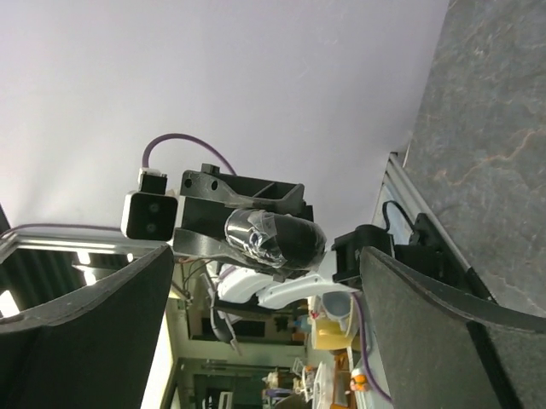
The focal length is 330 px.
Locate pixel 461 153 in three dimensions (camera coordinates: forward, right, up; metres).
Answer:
(0.447, 0.257, 0.069)

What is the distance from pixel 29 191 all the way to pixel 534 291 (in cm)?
96.9

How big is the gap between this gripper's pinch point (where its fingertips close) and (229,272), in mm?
405

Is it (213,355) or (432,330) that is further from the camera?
(213,355)

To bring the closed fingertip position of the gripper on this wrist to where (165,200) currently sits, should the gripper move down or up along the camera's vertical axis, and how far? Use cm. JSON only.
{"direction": "up", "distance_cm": 2.5}

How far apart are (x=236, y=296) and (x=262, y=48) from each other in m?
0.45

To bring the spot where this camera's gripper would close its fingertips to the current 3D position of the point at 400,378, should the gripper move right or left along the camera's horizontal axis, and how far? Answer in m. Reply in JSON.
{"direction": "right", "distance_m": 0.042}

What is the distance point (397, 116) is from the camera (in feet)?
2.22

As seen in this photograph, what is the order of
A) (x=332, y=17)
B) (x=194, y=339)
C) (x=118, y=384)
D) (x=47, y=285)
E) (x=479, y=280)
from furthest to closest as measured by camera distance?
(x=194, y=339) → (x=47, y=285) → (x=332, y=17) → (x=479, y=280) → (x=118, y=384)

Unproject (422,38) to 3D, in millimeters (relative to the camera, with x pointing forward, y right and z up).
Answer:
(599, 274, 302)

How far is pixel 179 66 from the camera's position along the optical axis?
2.080 ft

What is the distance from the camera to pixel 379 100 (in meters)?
0.66

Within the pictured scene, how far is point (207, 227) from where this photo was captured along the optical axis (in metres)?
0.27

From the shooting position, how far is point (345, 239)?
0.46 metres

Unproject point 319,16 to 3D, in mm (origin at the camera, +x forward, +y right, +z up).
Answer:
(586, 85, 335)

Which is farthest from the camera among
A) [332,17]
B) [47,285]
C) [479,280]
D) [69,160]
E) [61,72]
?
[47,285]

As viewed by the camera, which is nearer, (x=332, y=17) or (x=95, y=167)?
(x=332, y=17)

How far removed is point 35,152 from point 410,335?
0.87 metres

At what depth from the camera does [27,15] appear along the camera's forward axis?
59.2 centimetres

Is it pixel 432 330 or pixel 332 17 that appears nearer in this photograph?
pixel 432 330

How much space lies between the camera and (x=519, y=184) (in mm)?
340

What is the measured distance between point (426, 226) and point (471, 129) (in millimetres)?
159

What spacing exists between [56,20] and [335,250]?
63.4cm

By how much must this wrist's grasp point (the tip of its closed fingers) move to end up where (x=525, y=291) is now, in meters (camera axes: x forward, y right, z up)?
(0.174, 0.251, -0.064)

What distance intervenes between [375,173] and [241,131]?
0.31 m

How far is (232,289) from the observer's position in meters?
0.54

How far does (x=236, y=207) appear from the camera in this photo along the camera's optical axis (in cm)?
21.0
